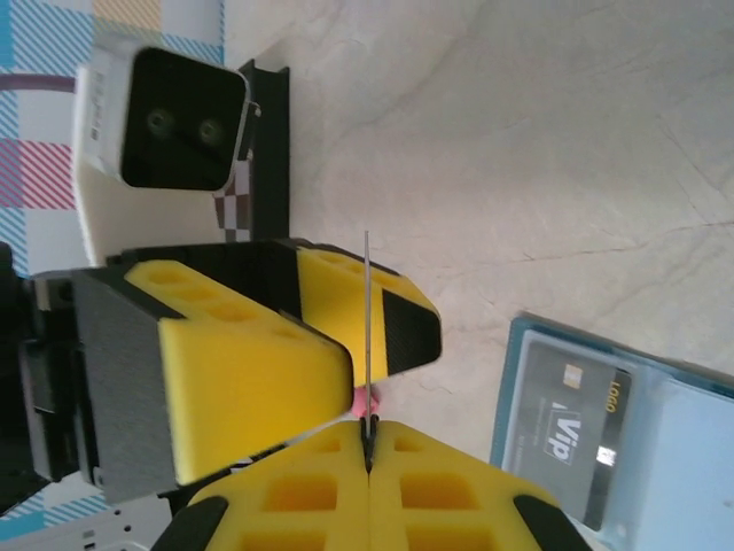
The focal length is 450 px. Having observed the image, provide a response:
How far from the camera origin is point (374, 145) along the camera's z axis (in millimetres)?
375

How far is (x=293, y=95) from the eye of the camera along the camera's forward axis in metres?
0.487

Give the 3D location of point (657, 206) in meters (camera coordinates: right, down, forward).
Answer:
(0.136, -0.033, 0.205)

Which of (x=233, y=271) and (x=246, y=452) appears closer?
(x=246, y=452)

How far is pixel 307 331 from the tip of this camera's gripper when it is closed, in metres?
0.028

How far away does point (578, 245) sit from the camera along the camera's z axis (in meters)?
0.237

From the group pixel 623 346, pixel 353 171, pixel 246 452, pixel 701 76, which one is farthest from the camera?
pixel 353 171

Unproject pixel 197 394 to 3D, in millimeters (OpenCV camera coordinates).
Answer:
(-33, 24, 91)

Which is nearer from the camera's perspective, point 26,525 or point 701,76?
point 701,76

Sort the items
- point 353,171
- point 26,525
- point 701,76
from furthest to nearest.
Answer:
1. point 26,525
2. point 353,171
3. point 701,76

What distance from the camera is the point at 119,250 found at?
149mm

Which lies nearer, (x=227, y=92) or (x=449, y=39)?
(x=227, y=92)

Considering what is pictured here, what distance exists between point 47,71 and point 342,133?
0.451 m

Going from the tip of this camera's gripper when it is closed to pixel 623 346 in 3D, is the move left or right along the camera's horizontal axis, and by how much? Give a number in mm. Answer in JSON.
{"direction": "right", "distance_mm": 128}

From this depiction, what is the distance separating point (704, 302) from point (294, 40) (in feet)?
1.464

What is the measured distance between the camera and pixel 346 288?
0.153 metres

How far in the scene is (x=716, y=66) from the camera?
18.5 centimetres

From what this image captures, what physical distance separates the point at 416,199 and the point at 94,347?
0.263 m

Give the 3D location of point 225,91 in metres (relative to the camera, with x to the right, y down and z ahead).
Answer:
(-0.046, -0.062, 0.150)

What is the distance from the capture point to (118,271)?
11.1 centimetres

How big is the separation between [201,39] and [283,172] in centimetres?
35.1

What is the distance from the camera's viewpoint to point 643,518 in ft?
0.684

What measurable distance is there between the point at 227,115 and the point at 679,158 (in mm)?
191

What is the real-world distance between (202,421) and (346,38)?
0.390 m

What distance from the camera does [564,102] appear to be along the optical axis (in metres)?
0.239

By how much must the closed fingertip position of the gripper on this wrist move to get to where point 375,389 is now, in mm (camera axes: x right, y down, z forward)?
(11, 63, 300)

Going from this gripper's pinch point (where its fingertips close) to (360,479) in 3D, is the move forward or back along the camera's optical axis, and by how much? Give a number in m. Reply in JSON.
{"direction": "back", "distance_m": 0.026}
